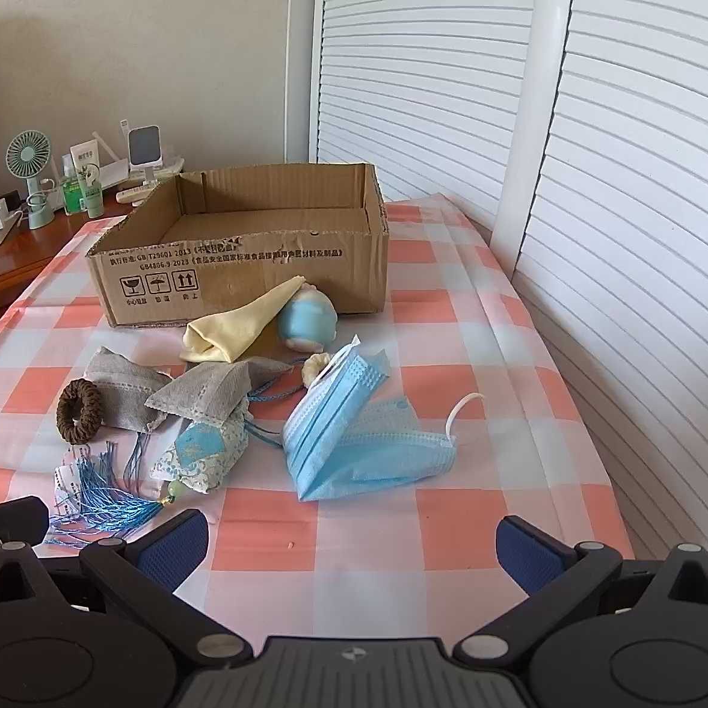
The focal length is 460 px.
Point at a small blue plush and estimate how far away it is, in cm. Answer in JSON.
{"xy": [306, 322], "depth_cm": 32.3}
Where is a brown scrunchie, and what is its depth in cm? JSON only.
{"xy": [79, 411], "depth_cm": 27.9}
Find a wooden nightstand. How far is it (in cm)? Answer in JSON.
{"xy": [26, 247], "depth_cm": 62.0}
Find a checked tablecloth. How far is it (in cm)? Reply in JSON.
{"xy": [387, 542], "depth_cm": 23.9}
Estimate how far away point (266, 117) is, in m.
0.92
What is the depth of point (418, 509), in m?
0.26
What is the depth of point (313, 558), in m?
0.23
